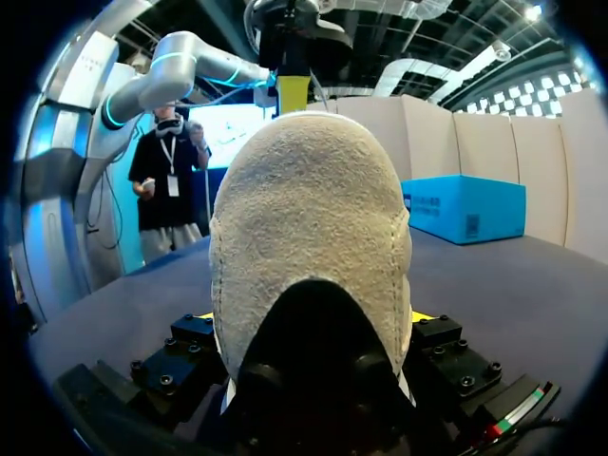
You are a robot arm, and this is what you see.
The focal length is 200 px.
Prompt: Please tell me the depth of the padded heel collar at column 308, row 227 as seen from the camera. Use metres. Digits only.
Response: 0.061

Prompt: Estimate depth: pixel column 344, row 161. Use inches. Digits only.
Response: 2.5

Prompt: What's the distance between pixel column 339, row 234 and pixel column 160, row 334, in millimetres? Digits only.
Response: 179

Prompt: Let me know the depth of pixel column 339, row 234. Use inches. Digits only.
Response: 2.4

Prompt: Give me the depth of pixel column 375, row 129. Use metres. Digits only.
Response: 1.673

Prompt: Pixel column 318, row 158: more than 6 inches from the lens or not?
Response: no

